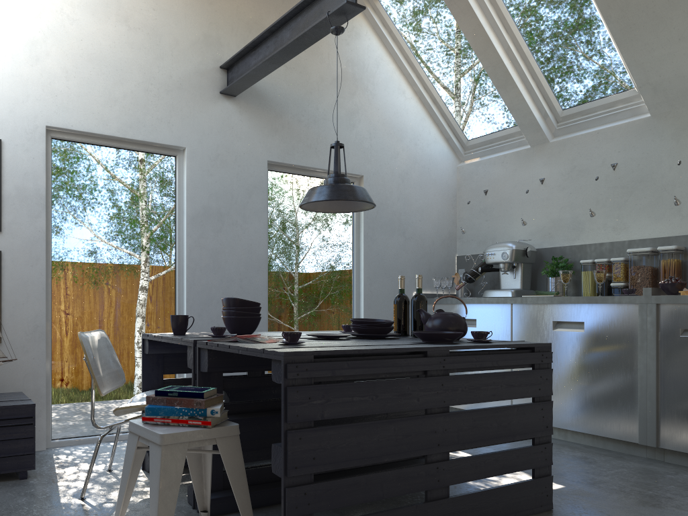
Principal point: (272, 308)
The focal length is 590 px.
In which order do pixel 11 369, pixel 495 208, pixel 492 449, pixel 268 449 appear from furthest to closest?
1. pixel 495 208
2. pixel 492 449
3. pixel 11 369
4. pixel 268 449

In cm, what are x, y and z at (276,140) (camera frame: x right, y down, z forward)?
(6, -135, 474)

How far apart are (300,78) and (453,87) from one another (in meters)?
1.49

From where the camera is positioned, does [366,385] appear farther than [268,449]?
No

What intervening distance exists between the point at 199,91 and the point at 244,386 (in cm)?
257

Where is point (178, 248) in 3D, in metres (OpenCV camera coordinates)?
(-0.69, -0.45, 4.38)

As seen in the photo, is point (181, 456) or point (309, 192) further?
point (309, 192)

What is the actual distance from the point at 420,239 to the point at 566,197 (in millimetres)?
1278

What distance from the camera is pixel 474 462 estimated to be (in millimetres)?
2528

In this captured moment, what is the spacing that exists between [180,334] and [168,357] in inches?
12.6

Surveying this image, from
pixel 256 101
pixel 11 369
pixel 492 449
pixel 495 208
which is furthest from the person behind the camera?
pixel 495 208

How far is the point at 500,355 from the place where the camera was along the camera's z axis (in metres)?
2.61

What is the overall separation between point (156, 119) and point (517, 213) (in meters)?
3.19

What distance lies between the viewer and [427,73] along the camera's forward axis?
5381 mm

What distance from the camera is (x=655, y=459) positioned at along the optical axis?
12.4 feet

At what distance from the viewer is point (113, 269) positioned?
416 centimetres

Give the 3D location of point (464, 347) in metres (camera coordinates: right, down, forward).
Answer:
(0.82, 0.17, 2.51)

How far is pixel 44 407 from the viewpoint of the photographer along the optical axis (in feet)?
12.6

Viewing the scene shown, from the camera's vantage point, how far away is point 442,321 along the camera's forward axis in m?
2.90

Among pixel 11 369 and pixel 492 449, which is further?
pixel 492 449

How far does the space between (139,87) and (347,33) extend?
6.67 ft

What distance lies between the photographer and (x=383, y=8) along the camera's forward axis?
5138 millimetres

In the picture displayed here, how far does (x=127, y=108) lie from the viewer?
4.12 metres
